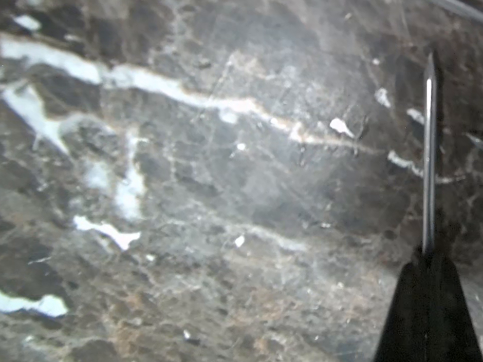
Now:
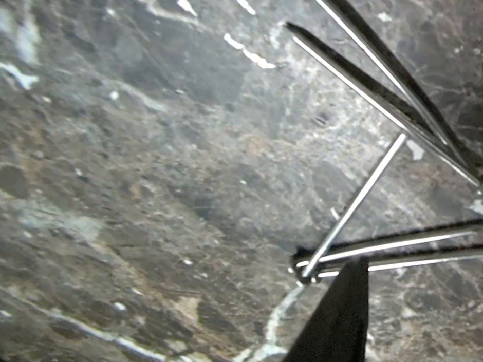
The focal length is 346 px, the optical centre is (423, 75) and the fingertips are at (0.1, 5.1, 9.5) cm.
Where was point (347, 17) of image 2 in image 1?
out of view
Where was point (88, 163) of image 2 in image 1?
[200, 323]
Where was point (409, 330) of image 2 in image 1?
out of view
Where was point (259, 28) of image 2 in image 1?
[433, 140]
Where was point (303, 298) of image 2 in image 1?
out of view
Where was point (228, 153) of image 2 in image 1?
[384, 287]
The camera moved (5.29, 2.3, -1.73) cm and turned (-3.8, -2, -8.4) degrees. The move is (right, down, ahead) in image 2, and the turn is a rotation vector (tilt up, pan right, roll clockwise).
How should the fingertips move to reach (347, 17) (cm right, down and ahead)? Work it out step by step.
Same point in image 1: out of view, so can't triangulate
Depth by eye ≈ 9.8 cm
Right of the camera = (x − centre x) × depth / focal length = (347 − 423) × 9.8 / 346 = -2.2 cm
Down from the camera = (y − centre y) × depth / focal length = (17 − 75) × 9.8 / 346 = -1.6 cm
Offset = (right, down, depth) − fingertips = (-2.2, -1.6, 9.8) − (0.1, 5.1, 9.5) = (-2.3, -6.7, 0.3) cm
Between the fingers? no
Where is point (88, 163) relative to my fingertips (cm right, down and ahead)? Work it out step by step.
Same point in image 1: (200, 323)
Lens distortion: small
With the camera's turn undone = (200, 323) rotated by (3.8, 2, 8.4) degrees = (195, 253)
Disparity in x = 195 − 88 = 107 px
Pixels from centre = 195 − 423 = -228 px
Depth = (focal length × move right − pixels from centre × move ahead) / disparity = (346 × 5.29 − (-228) × (-1.73)) / 107 = (1830.34 − 394.44) / 107 = 1435.9 / 107 = 13.4 cm
Right of the camera ≈ -13.0 cm
Down from the camera ≈ 3.2 cm
Offset = (right, down, depth) − fingertips = (-13.0, 3.2, 13.4) − (0.1, 5.1, 9.5) = (-13.1, -1.9, 3.9) cm
Between the fingers? no
